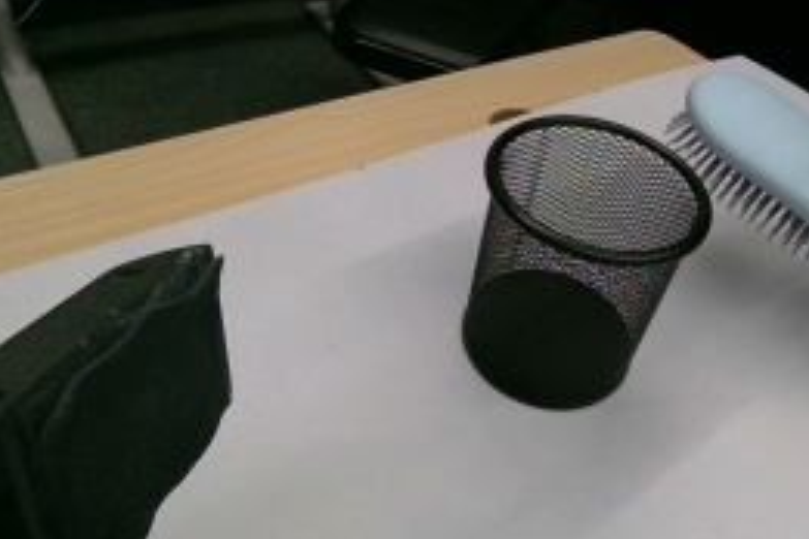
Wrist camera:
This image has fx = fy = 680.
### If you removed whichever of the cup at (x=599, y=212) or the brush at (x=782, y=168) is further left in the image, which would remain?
the brush

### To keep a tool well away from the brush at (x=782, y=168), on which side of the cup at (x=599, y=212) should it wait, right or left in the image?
left

